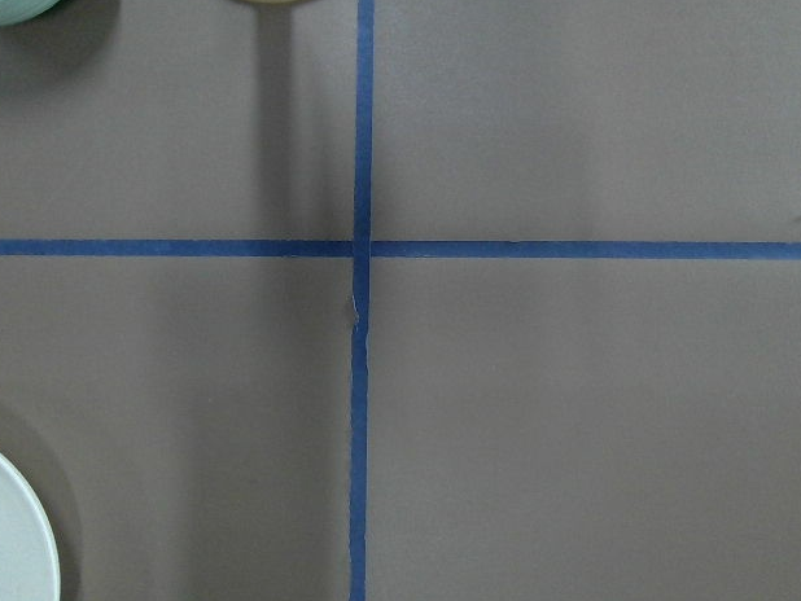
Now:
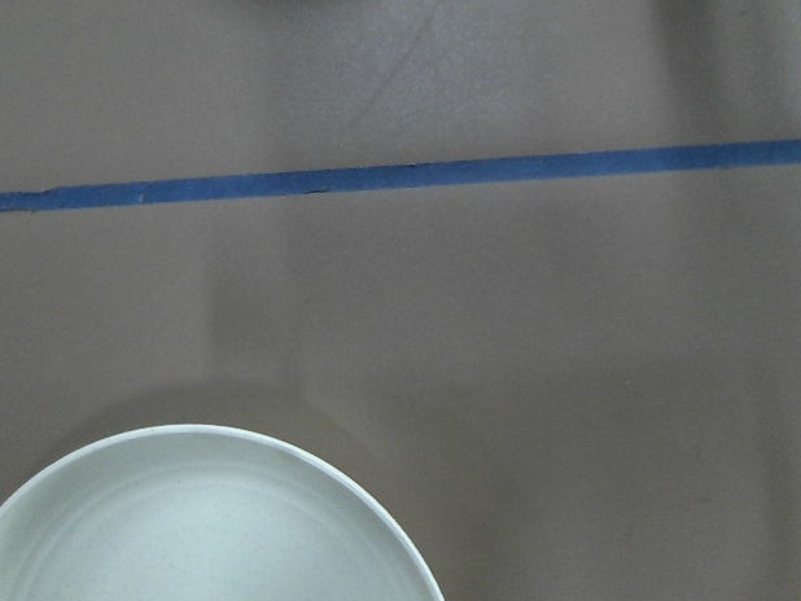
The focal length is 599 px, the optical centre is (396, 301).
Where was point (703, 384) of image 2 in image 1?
[261, 404]
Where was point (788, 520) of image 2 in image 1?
[309, 500]
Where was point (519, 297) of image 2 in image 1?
[142, 336]
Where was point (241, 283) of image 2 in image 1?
out of view
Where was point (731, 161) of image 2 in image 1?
[294, 251]
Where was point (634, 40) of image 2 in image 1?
[237, 161]
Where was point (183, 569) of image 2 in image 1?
out of view
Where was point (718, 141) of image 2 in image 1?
[287, 237]
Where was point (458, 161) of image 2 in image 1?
[108, 238]
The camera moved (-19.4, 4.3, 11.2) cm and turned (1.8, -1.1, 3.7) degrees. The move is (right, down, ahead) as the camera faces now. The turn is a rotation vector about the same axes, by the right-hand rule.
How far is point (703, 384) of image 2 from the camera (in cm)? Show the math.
Match in image 1: (261, 404)
Lens distortion: small
With the camera's turn undone = (261, 404) rotated by (-1.8, 1.1, -3.7) degrees = (280, 431)
Parallax in x = 280 - 703 = -423 px
Pixels from centre = 280 - 396 = -116 px
Depth = (focal length * move right - pixels from centre * move ahead) / parallax = (599 * (-19.4) - (-116) * 11.2) / (-423) = (-11620.6 - (-1299.2)) / (-423) = -10321.4 / (-423) = 24.4 cm
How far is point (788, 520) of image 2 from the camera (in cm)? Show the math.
Match in image 1: (309, 500)
Lens distortion: small
With the camera's turn undone = (309, 500) rotated by (-1.8, 1.1, -3.7) degrees = (334, 526)
Parallax in x = 334 - 788 = -454 px
Pixels from centre = 334 - 396 = -62 px
Depth = (focal length * move right - pixels from centre * move ahead) / parallax = (599 * (-19.4) - (-62) * 11.2) / (-454) = (-11620.6 - (-694.4)) / (-454) = -10926.2 / (-454) = 24.1 cm
